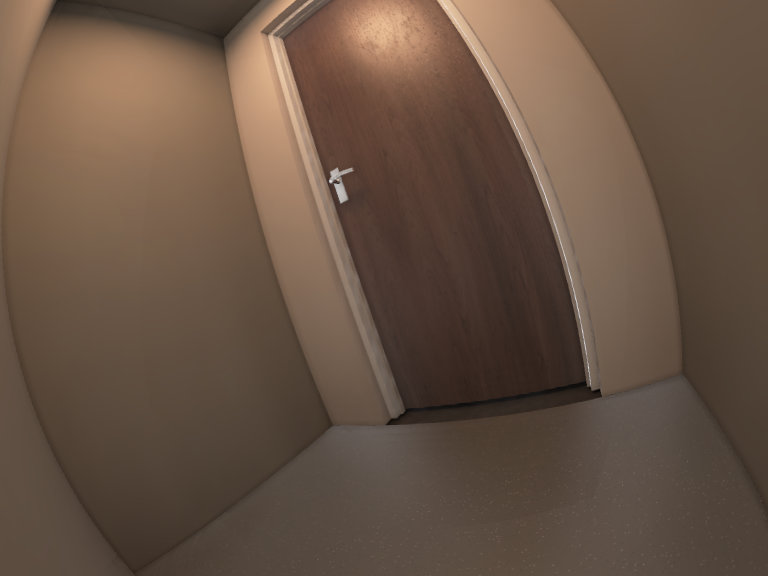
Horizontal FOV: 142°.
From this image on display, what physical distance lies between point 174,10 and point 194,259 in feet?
4.67

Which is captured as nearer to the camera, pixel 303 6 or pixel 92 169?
pixel 92 169

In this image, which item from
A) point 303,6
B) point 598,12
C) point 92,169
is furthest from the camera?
point 303,6

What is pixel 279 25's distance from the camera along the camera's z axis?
1143mm

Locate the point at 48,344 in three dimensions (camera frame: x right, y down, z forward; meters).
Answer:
(-0.936, 0.158, 0.486)

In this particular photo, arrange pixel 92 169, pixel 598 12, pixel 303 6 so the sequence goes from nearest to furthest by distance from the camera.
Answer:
pixel 598 12, pixel 92 169, pixel 303 6

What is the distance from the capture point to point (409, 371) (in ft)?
4.08

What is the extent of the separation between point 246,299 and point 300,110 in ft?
2.86

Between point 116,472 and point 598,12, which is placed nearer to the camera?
point 598,12

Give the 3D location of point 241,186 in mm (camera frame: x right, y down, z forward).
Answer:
(-655, -466, 1270)

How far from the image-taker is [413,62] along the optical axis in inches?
38.23

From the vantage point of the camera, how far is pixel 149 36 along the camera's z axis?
2.782 feet

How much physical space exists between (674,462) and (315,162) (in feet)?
5.12

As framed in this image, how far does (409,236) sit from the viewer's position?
1131 mm

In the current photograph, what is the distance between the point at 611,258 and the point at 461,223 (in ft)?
1.68

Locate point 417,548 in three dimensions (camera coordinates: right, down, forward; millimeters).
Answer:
(74, 576, 514)

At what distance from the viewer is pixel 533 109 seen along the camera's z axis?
2.407 feet

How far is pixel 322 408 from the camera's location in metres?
1.34

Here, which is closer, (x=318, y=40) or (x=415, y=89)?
(x=415, y=89)

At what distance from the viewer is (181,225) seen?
977mm

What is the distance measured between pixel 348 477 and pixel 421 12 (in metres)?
1.76

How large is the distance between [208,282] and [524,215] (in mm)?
1142

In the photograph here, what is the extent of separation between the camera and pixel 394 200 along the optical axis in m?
1.13
